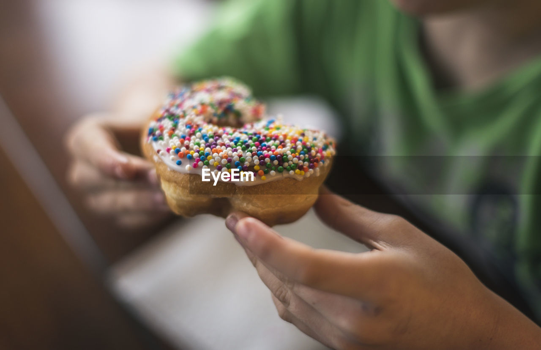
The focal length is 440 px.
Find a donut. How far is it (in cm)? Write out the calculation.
Location: (233, 155)
Opposite edges: (145, 124), (321, 184)
Size in pixels = sqrt((321 - 145)^2 + (184 - 124)^2) = 186 px
Physical size ≈ 8.3 cm
Distance from the camera = focal length * physical size / size in pixels = 440 * 8.3 / 186 = 19.6 cm
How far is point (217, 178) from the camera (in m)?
0.19
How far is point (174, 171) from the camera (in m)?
0.19
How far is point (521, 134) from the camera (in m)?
0.26
